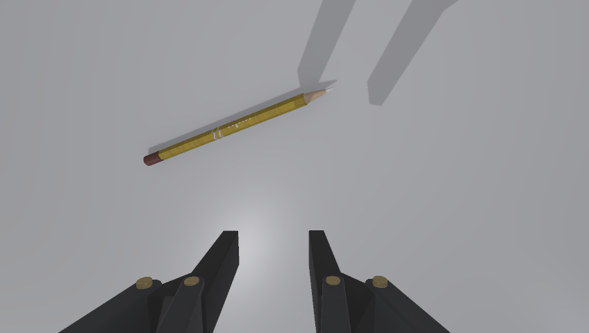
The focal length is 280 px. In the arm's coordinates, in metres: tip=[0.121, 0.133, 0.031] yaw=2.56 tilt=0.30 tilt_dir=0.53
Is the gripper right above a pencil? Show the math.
Pencil: pixel (235, 126)
Where the gripper would land: (292, 183)
Error right in the picture ~ -0.036 m
Error up in the picture ~ 0.043 m
Picture right, in the arm's axes = (cos(yaw), sin(yaw)) = (cos(2.56), sin(2.56)) = (-0.836, 0.549)
Picture up, in the arm's axes = (-sin(yaw), cos(yaw)) = (-0.549, -0.836)
Move = error right * picture right + error up * picture up = -0.036 * (-0.836, 0.549) + 0.043 * (-0.549, -0.836) = (0.006, -0.056) m
New position = tip + move = (0.121, 0.133) + (0.006, -0.056) = (0.127, 0.077) m
Length of the move = sqrt(0.006**2 + (-0.056)**2) = 0.056 m
Lined up (within 0.02 m)? 0.056 >= 0.02, so no
